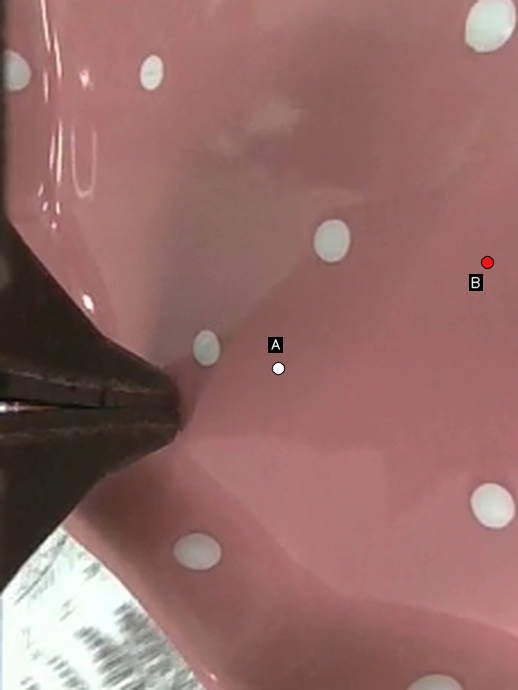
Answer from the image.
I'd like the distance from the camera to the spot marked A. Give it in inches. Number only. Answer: 5.2
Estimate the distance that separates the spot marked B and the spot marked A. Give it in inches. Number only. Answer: 1.4
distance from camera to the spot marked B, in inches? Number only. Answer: 4.5
